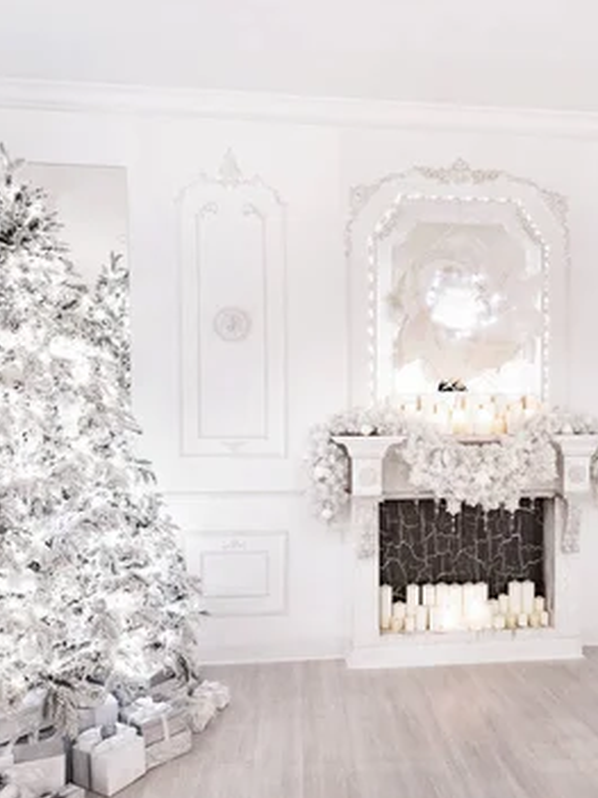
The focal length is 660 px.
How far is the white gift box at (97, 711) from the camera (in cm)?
297.1
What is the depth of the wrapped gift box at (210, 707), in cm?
338.1
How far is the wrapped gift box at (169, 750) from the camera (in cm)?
296.6
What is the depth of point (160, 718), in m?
2.99
